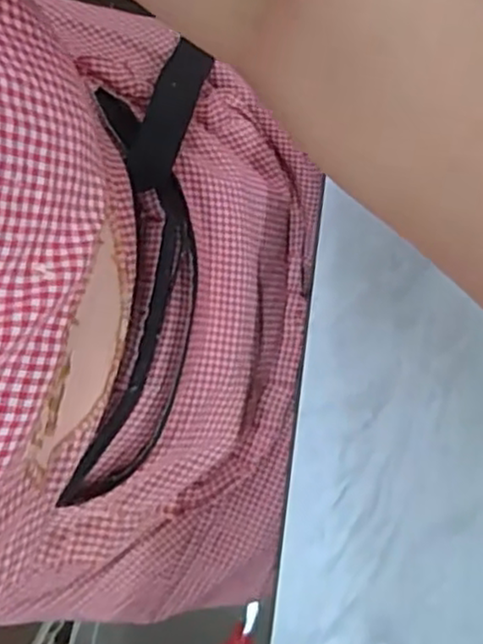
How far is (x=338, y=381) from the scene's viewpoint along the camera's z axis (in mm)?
381

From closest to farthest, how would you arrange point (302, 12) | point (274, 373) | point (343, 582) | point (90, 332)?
point (302, 12) < point (90, 332) < point (343, 582) < point (274, 373)

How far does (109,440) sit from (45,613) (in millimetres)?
173

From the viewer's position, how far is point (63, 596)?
465 mm

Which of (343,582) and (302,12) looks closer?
(302,12)

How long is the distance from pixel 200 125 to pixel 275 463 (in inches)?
9.15

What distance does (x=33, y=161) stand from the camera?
192 millimetres

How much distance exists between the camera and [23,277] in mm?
202

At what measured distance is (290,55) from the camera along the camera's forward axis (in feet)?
0.627

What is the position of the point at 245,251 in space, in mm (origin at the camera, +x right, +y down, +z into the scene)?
(4, -46, 414)

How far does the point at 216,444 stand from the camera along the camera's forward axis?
42.1 centimetres

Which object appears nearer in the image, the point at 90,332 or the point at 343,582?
the point at 90,332

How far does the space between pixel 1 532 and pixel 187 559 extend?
262 mm

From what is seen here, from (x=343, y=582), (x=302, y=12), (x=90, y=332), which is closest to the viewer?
(x=302, y=12)

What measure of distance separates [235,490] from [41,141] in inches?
12.76

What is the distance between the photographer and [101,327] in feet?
0.955

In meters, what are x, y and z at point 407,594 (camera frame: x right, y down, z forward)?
(0.090, 0.138, 0.377)

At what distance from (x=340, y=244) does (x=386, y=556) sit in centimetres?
16.8

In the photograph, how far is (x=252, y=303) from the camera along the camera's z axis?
42.1 centimetres

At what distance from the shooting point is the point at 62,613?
483 millimetres

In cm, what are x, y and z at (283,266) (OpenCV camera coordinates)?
(3.0, -4.1, 45.4)
